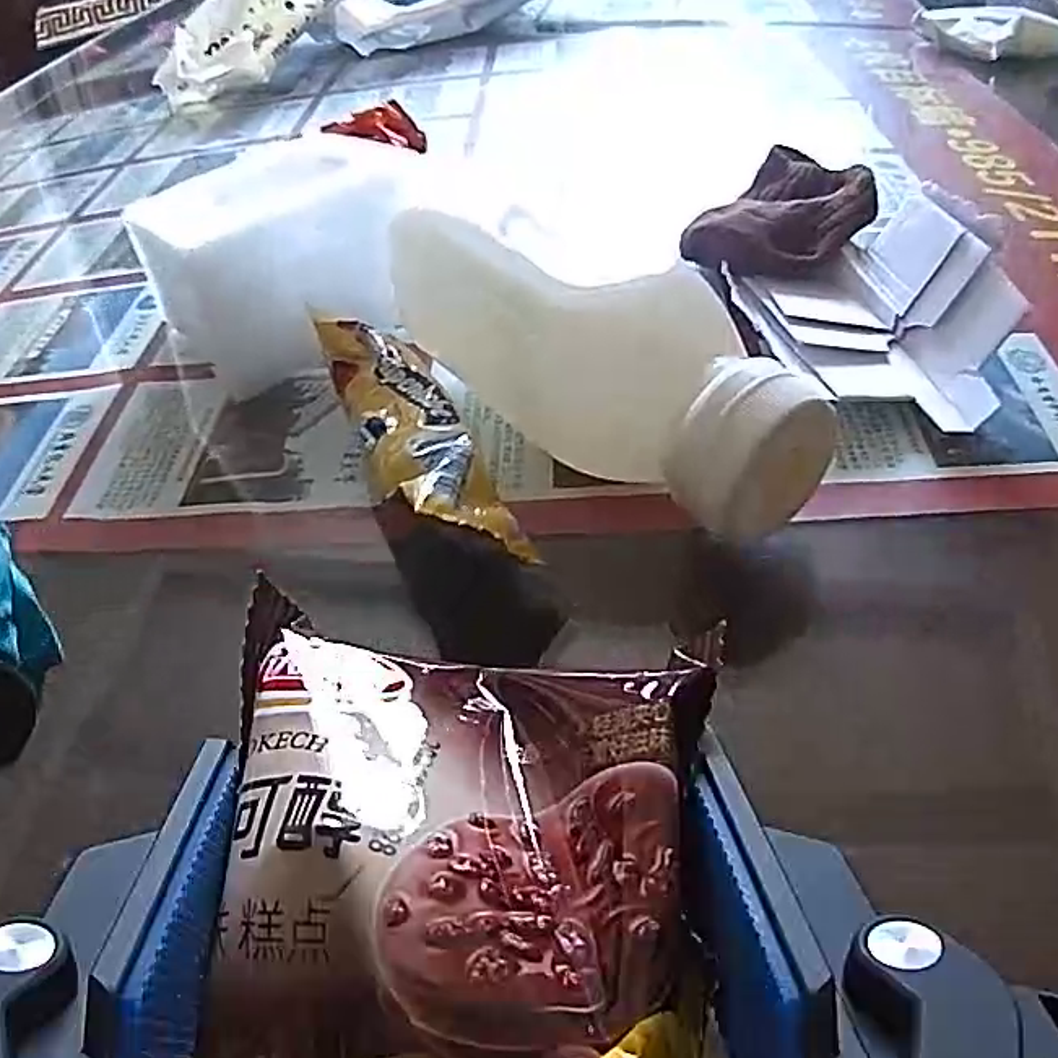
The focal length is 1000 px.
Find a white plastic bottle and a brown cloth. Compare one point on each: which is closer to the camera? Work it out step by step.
White plastic bottle: pixel (629, 379), depth: about 22.8 cm
Brown cloth: pixel (800, 210), depth: about 31.0 cm
Comparison: 22.8 < 31.0
Closer to the camera: white plastic bottle
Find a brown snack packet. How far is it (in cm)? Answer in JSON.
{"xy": [457, 959], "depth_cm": 8.8}
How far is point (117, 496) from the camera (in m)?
0.287
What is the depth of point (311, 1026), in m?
0.088
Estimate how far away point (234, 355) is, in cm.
30.4
